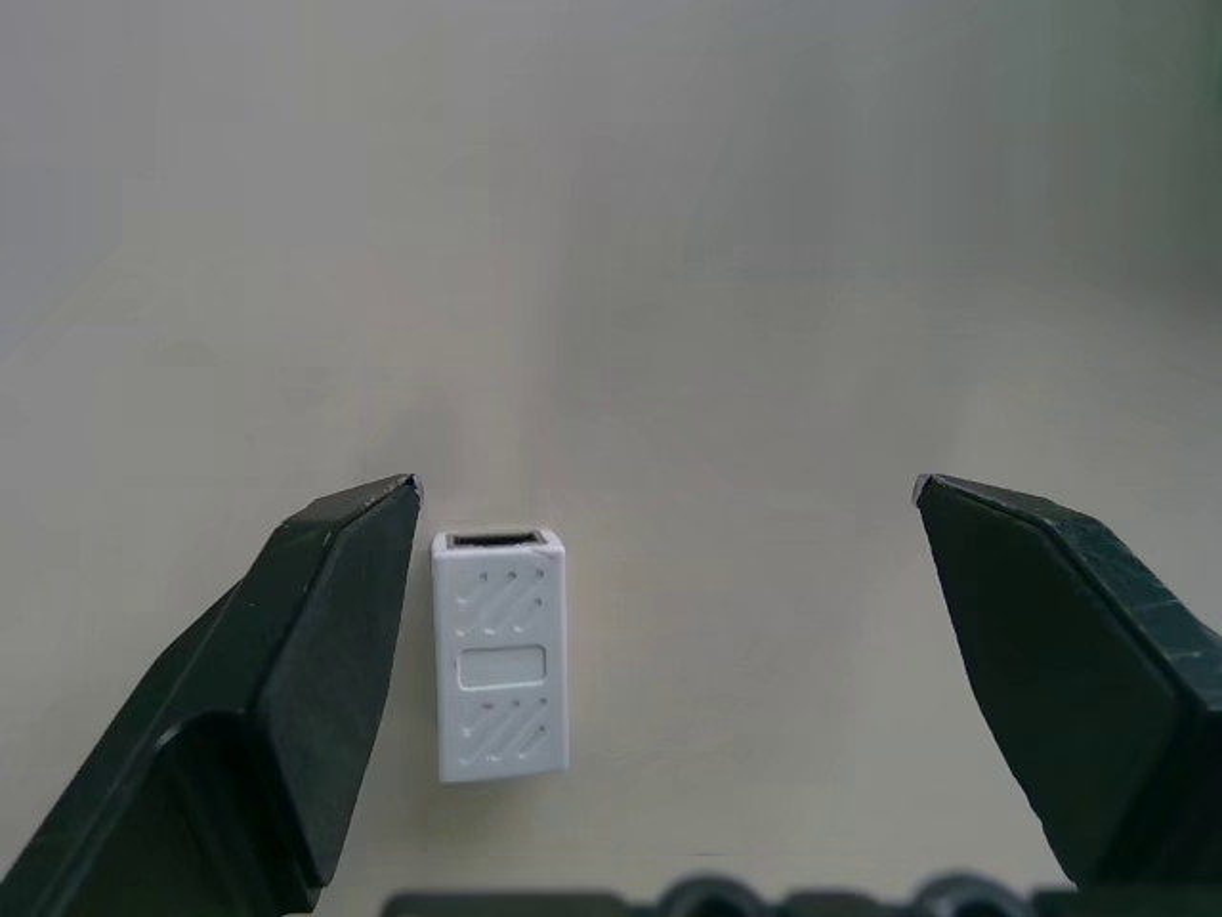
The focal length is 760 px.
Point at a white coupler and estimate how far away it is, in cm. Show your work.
Position in the image: (501, 656)
Edge pixels: (497, 533), (506, 775)
Apparent size = √((506 - 497)² + (775 - 533)²) = 242 px
Actual size ≈ 3.8 cm
Depth = focal length × actual size / apparent size = 760 × 3.8 / 242 = 11.9 cm
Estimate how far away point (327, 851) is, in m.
0.069
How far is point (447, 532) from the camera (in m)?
0.125
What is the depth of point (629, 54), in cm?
12.2
